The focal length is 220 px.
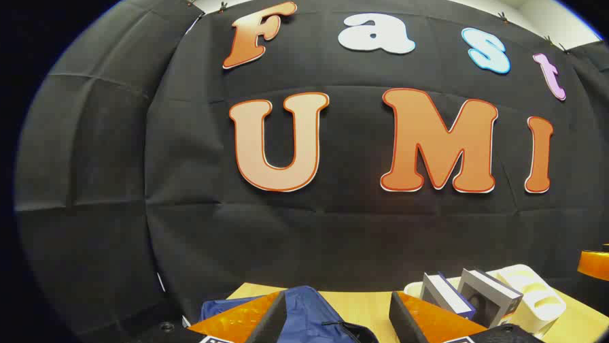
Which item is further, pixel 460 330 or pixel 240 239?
pixel 240 239

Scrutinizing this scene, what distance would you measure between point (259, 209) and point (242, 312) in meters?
0.56

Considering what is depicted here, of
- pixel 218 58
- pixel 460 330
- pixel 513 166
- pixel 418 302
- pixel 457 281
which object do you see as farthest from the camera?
pixel 218 58

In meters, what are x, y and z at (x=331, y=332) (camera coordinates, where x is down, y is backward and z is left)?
(0.365, -0.323, -0.040)

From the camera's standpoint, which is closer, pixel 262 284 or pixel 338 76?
pixel 338 76

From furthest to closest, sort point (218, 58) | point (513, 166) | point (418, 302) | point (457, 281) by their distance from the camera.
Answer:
1. point (218, 58)
2. point (513, 166)
3. point (457, 281)
4. point (418, 302)

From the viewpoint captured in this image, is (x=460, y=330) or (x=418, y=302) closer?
(x=460, y=330)

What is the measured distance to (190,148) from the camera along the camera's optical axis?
0.62 metres

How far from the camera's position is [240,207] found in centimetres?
65.9

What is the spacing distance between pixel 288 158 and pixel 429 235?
0.49 metres

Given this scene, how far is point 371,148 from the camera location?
0.56m

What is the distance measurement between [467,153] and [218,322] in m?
0.66

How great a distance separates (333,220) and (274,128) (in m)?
0.34

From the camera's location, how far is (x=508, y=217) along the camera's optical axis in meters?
0.48

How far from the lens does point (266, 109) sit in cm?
61.2

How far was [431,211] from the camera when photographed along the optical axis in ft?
1.76

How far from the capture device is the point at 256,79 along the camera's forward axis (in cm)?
61.7

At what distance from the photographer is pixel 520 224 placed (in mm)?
469

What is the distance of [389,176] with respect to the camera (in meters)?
0.55

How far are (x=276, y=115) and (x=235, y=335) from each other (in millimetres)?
605

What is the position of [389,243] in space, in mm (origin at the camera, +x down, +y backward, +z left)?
(240, -575, -250)

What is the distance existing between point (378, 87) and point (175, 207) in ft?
2.42

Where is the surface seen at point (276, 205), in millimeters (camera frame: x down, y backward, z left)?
(111, -633, 83)
